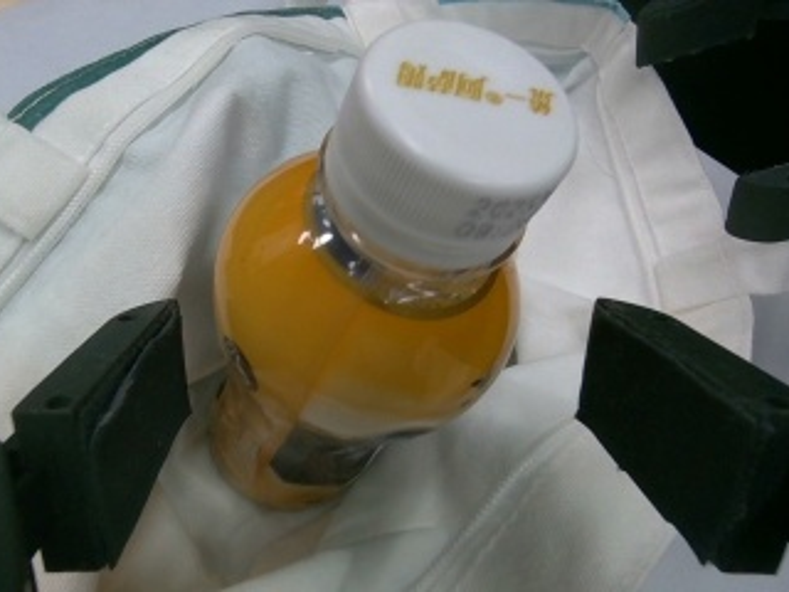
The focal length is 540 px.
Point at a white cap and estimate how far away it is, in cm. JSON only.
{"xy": [449, 122], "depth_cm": 6.3}
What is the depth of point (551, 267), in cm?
21.9
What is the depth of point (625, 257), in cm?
21.4
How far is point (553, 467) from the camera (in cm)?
13.0
